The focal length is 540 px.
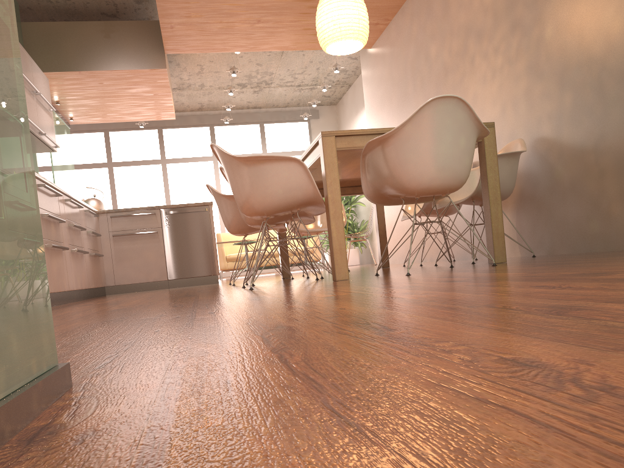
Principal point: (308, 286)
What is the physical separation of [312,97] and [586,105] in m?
7.96

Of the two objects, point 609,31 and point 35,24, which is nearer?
point 609,31

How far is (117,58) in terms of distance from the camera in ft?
20.8

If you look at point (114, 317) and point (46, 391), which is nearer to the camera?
point (46, 391)

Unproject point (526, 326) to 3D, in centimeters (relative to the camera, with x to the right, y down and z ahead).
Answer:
(28, 5, 68)

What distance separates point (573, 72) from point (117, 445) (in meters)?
3.83

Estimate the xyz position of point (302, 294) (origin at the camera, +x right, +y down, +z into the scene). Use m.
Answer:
(-0.02, 0.03, 1.98)

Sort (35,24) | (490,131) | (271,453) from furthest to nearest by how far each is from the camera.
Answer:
(35,24), (490,131), (271,453)

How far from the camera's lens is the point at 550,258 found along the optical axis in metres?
3.13

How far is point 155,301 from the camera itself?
271cm

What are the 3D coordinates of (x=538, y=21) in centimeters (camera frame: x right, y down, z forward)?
(158, -181, 368)

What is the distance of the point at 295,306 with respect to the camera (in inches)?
54.9

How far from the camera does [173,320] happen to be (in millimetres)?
1365

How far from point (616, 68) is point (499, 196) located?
38.5 inches

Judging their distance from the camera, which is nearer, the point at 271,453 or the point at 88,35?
the point at 271,453

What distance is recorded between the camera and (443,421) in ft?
1.10

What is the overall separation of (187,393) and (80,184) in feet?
36.2

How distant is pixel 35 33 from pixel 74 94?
0.94m

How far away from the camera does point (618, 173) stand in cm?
314

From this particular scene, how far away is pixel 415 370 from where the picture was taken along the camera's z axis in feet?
1.61

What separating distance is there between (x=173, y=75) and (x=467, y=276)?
26.4 ft

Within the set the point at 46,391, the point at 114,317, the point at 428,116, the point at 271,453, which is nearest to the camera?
the point at 271,453

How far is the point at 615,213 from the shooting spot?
3187 mm
